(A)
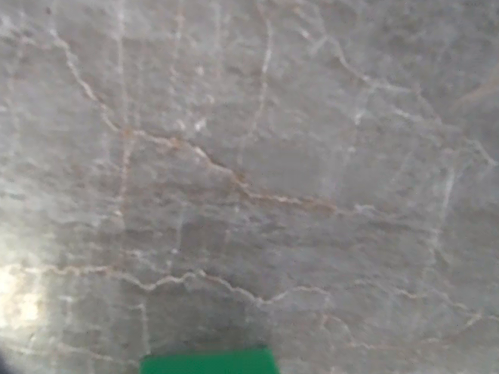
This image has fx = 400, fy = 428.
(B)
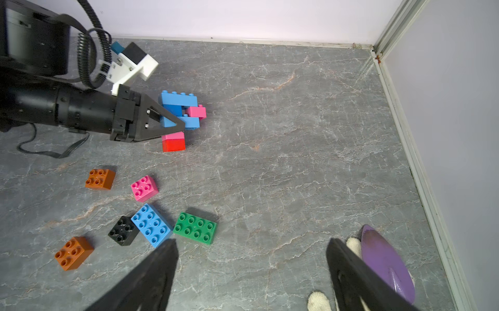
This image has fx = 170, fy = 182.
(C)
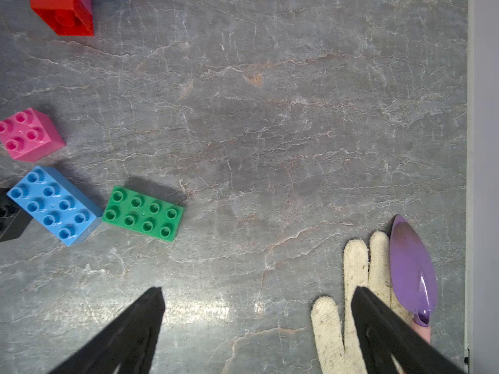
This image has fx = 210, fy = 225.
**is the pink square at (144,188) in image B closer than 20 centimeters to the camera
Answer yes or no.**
No.

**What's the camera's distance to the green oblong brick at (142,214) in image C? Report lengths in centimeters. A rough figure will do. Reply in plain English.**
The z-distance from the camera to the green oblong brick at (142,214) in image C is 20 centimeters.

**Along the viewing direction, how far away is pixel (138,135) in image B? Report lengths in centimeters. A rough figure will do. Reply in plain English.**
Measured from the camera, pixel (138,135) in image B is 25 centimeters away.

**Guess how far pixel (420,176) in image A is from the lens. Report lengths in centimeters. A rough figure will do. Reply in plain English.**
The distance from the camera to pixel (420,176) in image A is 10 centimeters.

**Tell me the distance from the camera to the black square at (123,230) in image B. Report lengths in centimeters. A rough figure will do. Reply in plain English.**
Measured from the camera, the black square at (123,230) in image B is 28 centimeters away.

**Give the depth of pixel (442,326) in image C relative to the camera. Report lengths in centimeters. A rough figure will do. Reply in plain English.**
The camera's distance to pixel (442,326) in image C comes out to 27 centimeters.

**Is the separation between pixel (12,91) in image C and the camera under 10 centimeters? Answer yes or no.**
No.

